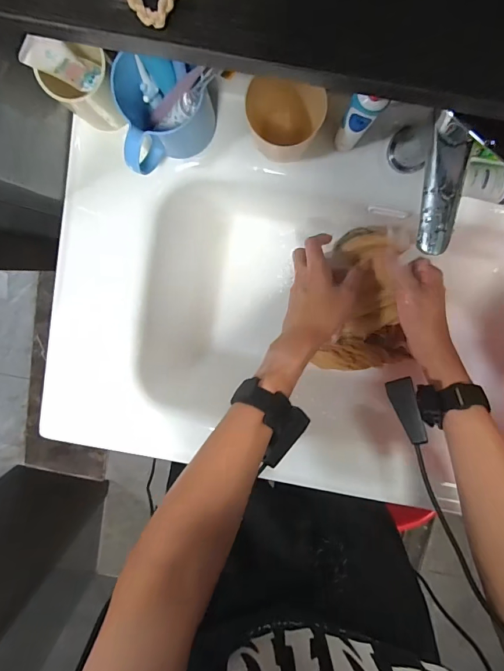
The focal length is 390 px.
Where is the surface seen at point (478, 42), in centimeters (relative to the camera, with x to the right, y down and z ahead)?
(12.2, -15.9, 21.2)

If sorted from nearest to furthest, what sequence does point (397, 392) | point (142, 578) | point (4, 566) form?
point (142, 578), point (397, 392), point (4, 566)

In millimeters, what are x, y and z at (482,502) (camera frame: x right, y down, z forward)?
(205, 148, 348)

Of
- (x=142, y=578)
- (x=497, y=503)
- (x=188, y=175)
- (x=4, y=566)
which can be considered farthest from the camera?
(x=4, y=566)

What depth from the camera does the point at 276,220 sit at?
1.915 feet

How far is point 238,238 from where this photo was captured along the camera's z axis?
0.59 metres

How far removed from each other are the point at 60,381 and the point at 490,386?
63.5cm

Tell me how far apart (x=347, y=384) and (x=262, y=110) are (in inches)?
15.54

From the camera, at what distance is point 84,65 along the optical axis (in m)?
0.40

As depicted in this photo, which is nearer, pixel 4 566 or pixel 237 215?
pixel 237 215

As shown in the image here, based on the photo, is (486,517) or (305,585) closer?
(486,517)

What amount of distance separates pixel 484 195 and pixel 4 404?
151.3 cm

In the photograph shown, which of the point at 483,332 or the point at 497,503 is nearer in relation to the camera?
the point at 497,503

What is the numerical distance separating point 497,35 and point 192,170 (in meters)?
0.36

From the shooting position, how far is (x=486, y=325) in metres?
0.61

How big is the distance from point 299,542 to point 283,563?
30mm

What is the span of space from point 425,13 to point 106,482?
1.48m

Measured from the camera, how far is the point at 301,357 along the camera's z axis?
1.317ft

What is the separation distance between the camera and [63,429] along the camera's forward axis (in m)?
0.54

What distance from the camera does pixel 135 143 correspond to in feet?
1.27

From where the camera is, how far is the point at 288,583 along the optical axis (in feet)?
1.45

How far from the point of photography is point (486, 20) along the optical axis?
20.7cm

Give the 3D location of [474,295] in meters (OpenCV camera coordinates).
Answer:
(0.346, -0.063, 0.611)
